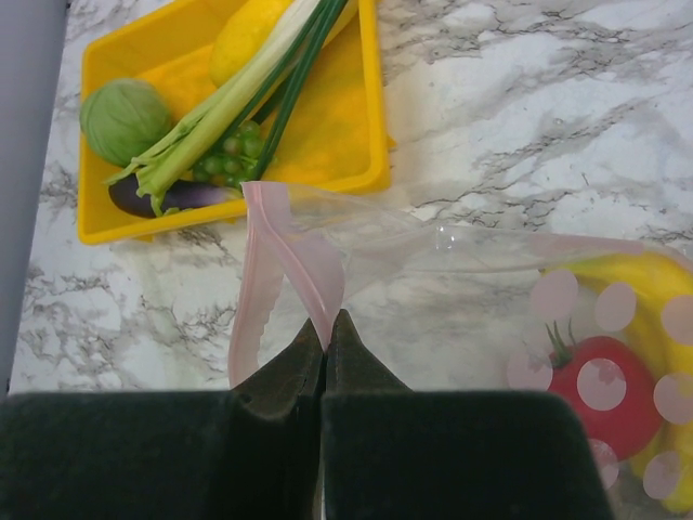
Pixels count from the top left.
Input: How far is the zip-top bag at (455, 255) from me, looking through this camera? (Unit: centimetres) Roughly is fine. Number only.
Output: 36
Input: How far is the red round fruit at (590, 379) from me, looking through this camera? (Unit: centimetres) Roughly is fine. Number only.
Output: 26
Input: How far is pixel (127, 361) from me, looking through this camera? (Unit: centimetres) Roughly is fine. Number only.
Output: 51
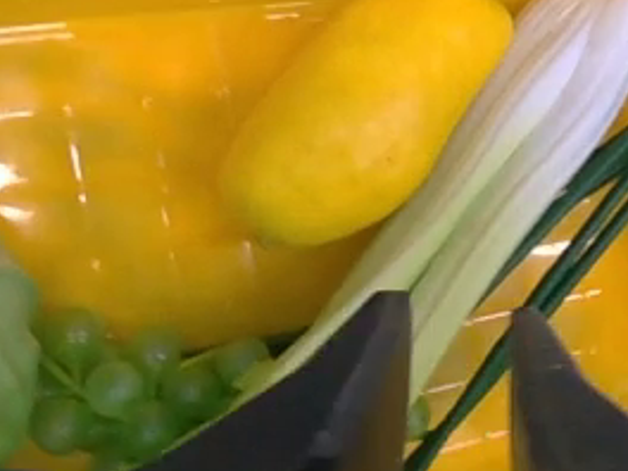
Input: How far is the leeks at (522, 143) from me, looking through this camera? (Unit: centimetres) Roughly is fine. Number only.
Output: 33
Input: How far is pixel (448, 129) from me, looking through this camera? (Unit: centimetres) Roughly is fine. Number only.
Output: 32
Input: How far is the yellow fruit at (362, 108) from me, looking through this camera? (Unit: centimetres) Roughly is fine. Number only.
Output: 31
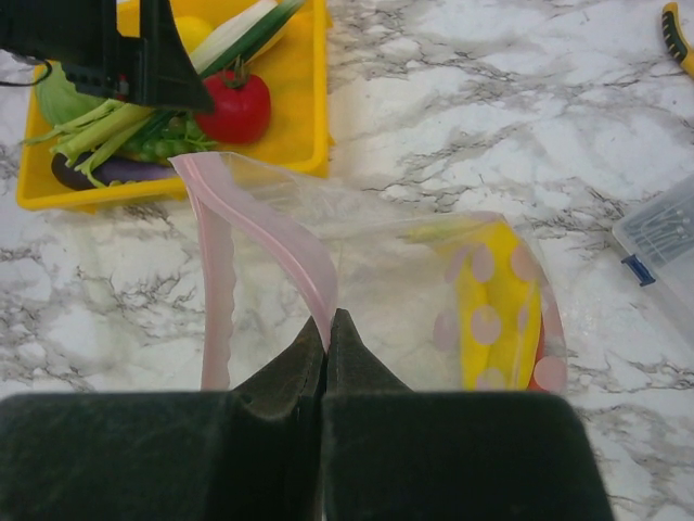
Input: How far is pixel (607, 271) from me, looking through this camera? (Unit: centimetres) Roughly is fine. Number only.
Output: 38
Input: How far is pixel (131, 421) from me, looking through this camera? (Unit: centimetres) Roughly is fine. Number only.
Output: 3
Input: How far is pixel (532, 221) from me, looking through this camera? (Unit: centimetres) Roughly is fine. Number only.
Output: 40
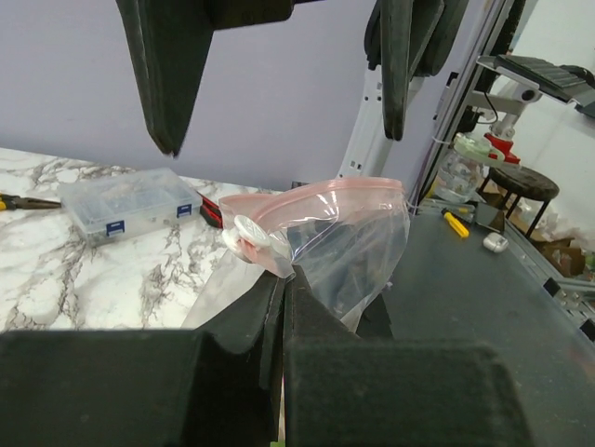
Input: How far is the zip-top bag at (346, 244) from me, looking through this camera? (Unit: centimetres) Roughly is fine. Number only.
Output: 16
Input: How far is pixel (41, 201) from me, looking through this camera? (Unit: centimetres) Roughly is fine. Number only.
Output: 61
Input: How far is the white slider at (250, 234) from me, looking through this camera? (Unit: centimetres) Roughly is fine. Number only.
Output: 12
